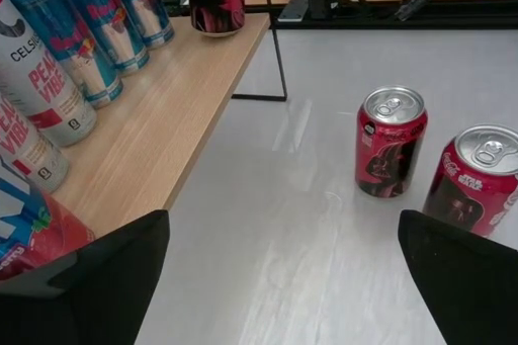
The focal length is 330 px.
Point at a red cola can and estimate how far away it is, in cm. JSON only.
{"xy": [218, 2], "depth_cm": 35.5}
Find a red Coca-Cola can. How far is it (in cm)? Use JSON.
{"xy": [485, 174], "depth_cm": 25.1}
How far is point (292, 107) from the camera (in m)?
0.516
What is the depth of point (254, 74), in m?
0.589
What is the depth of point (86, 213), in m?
0.270
